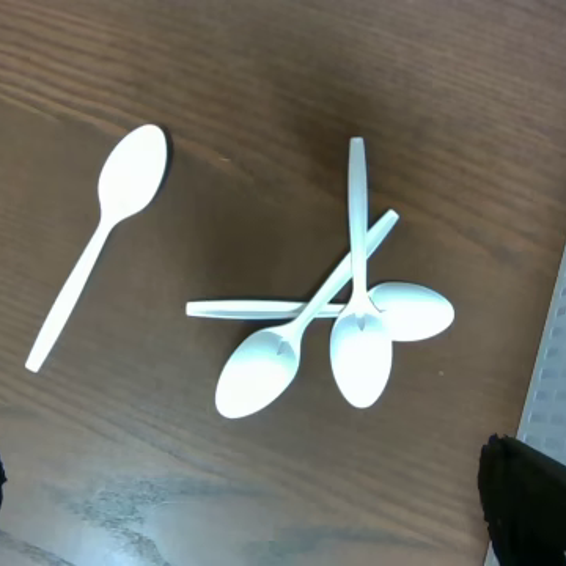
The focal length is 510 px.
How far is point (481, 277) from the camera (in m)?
0.330
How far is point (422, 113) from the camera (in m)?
0.350
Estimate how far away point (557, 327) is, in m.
0.311
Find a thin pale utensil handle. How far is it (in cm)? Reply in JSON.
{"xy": [382, 227], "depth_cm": 33.0}
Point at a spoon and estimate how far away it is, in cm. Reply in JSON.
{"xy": [131, 175], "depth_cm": 32.3}
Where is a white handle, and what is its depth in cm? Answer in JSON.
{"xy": [71, 290], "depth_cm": 31.9}
